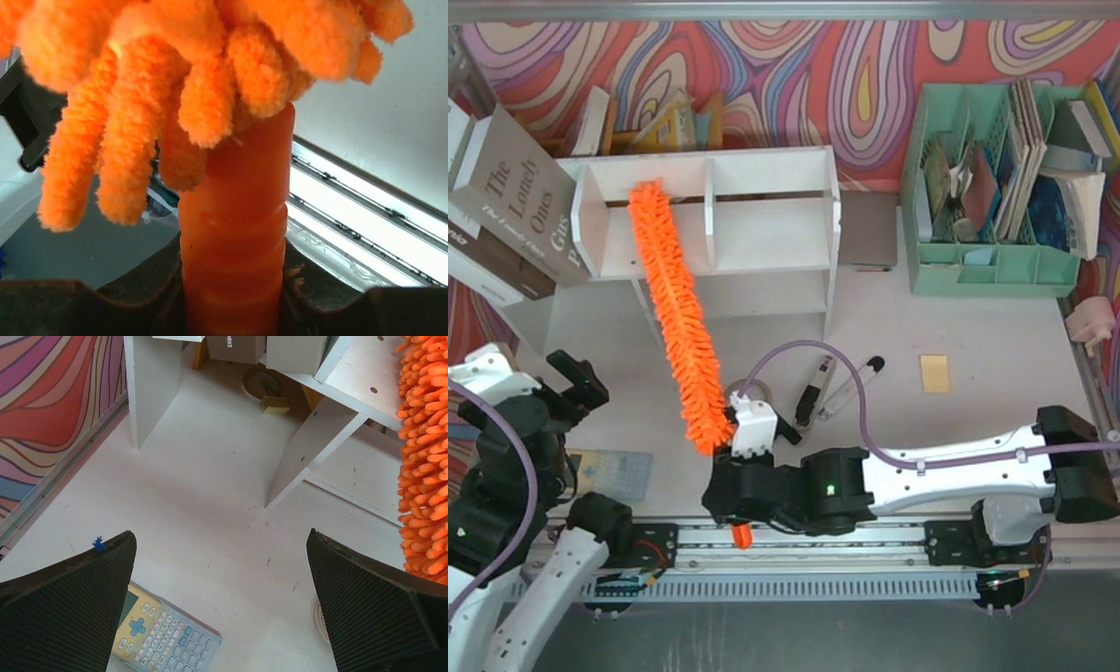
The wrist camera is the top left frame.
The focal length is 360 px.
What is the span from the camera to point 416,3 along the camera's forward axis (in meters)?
0.24

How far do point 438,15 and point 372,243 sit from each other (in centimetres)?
16.4

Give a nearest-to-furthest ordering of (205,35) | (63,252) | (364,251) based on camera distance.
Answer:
(205,35)
(364,251)
(63,252)

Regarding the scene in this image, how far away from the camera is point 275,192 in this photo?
7.7 centimetres

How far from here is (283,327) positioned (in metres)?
0.08

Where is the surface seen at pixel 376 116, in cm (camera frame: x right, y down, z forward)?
(11.1, -3.8, 26.0)

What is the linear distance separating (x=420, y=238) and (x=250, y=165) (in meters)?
0.23

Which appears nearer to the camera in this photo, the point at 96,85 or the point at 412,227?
the point at 96,85

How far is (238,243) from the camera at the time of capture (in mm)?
77

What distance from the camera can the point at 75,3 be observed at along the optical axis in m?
0.05

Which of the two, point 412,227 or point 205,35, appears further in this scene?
point 412,227

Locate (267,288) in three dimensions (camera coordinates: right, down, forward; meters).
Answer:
(0.010, 0.028, 0.081)

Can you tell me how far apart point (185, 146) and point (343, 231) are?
0.25m

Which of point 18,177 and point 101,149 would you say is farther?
point 18,177

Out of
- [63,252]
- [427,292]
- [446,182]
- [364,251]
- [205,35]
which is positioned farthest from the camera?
[63,252]

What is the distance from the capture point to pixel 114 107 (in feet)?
0.20

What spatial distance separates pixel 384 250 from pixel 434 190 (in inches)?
2.26

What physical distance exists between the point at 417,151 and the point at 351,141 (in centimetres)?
4.7

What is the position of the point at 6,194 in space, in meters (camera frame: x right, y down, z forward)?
(-0.151, 0.018, 0.253)

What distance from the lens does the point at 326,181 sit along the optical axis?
0.942 ft

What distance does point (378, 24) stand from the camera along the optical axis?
7.1cm

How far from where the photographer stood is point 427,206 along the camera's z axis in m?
0.25

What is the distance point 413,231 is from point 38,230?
486 millimetres
